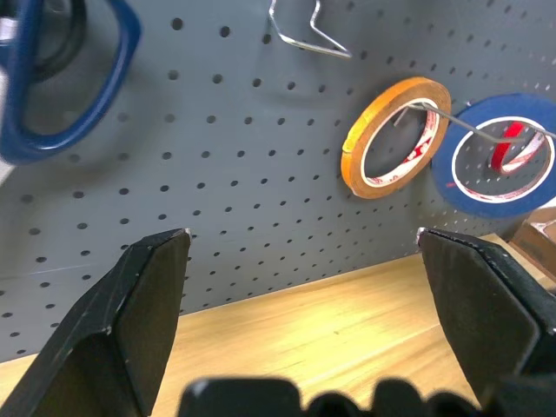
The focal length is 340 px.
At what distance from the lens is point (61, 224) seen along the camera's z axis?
0.20m

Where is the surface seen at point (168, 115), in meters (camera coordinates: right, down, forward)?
(-0.060, -0.052, 0.186)

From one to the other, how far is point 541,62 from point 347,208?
218mm

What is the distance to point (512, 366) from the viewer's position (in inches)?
2.59

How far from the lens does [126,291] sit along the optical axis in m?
0.07

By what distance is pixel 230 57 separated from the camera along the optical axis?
0.18 meters

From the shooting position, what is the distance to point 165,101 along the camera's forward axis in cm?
18.0

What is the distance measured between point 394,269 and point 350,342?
0.14m

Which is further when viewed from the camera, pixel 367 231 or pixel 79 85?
pixel 367 231

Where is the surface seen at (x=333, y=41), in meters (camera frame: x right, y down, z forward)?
(0.032, -0.100, 0.200)

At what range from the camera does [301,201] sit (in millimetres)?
288

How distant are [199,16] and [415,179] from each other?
25.8cm

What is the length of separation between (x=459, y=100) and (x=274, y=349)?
10.78 inches

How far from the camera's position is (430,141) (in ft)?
0.94

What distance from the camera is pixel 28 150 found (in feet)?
0.43

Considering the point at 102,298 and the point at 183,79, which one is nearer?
the point at 102,298

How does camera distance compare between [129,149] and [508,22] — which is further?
[508,22]

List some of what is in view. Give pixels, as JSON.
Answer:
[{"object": "bare wire hook", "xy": [314, 46]}]
